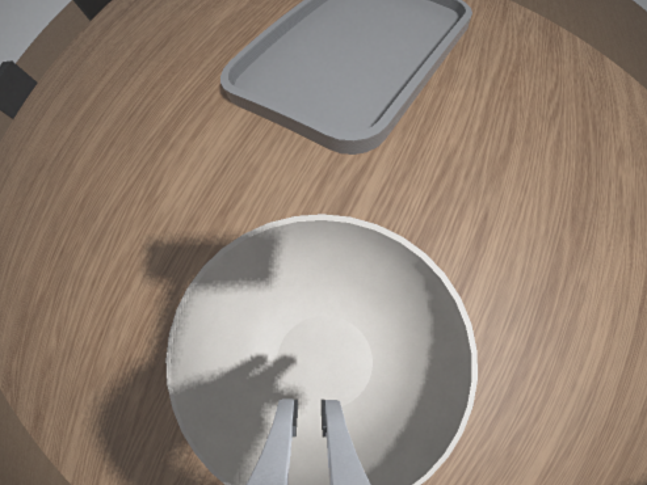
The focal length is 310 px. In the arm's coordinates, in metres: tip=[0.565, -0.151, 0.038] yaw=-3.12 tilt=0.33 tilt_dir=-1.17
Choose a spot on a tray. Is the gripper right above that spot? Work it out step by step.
Tray: pixel (348, 59)
Spot straight below the gripper: (324, 376)
Offset right in the picture ~ 0.023 m
Offset up in the picture ~ 0.265 m
Picture right, in the arm's axes = (cos(yaw), sin(yaw)) = (cos(-3.12), sin(-3.12)) = (-1.000, -0.022)
Picture up, in the arm's axes = (-sin(yaw), cos(yaw)) = (0.022, -1.000)
Move = offset right * picture right + offset up * picture up = 0.023 * (-1.000, -0.022) + 0.265 * (0.022, -1.000) = (-0.017, -0.266) m
Goal = tip + move = (0.565, -0.151) + (-0.017, -0.266) = (0.548, -0.417) m
Distance to move = sqrt((-0.017)**2 + (-0.266)**2) = 0.267 m
Lined up (within 0.02 m)? 0.267 >= 0.02, so no
